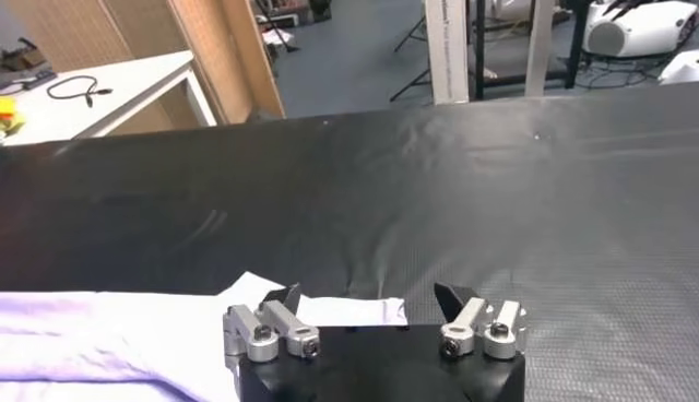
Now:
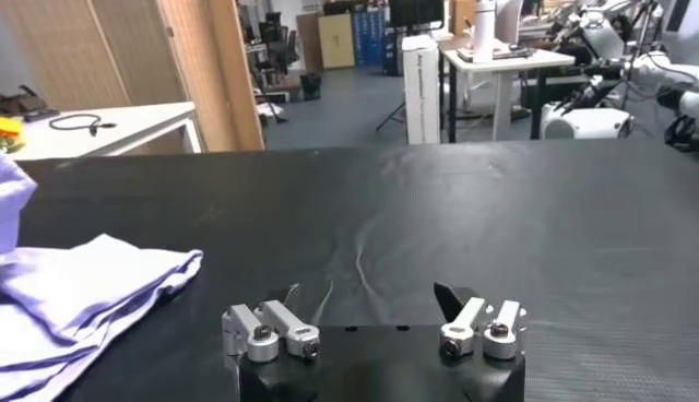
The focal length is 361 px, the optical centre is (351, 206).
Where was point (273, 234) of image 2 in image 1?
[282, 248]
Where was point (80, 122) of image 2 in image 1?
[77, 88]
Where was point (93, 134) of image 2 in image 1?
[89, 105]
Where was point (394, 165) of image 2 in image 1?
[418, 139]
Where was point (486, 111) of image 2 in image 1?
[519, 18]
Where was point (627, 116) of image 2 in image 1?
[694, 8]
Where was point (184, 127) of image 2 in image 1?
[185, 80]
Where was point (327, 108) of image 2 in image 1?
[339, 30]
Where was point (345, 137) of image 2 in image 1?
[361, 62]
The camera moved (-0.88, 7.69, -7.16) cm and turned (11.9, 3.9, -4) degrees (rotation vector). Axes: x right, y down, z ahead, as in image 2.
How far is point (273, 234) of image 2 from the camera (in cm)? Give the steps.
In image 1: (282, 248)
Lens distortion: small
Corrected for the turn = (282, 248) rotated by (-11.9, -3.9, 4) degrees = (247, 322)
Disparity in y = 322 - 234 = 88 px
Pixels from centre = 322 - 206 = 116 px
Depth = (focal length · move down - pixels from centre · move ahead) / disparity = (361 · 7.69 - 116 · (-7.16)) / 88 = (2776.09 - (-830.56)) / 88 = 3606.65 / 88 = 41.0 cm
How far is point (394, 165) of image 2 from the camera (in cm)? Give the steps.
In image 1: (418, 139)
Lens distortion: small
Corrected for the turn = (418, 139) rotated by (-11.9, -3.9, 4) degrees = (394, 219)
Disparity in y = 219 - 165 = 54 px
Pixels from centre = 219 - 206 = 13 px
Depth = (focal length · move down - pixels from centre · move ahead) / disparity = (361 · 7.69 - 13 · (-7.16)) / 54 = (2776.09 - (-93.08)) / 54 = 2869.17 / 54 = 53.1 cm
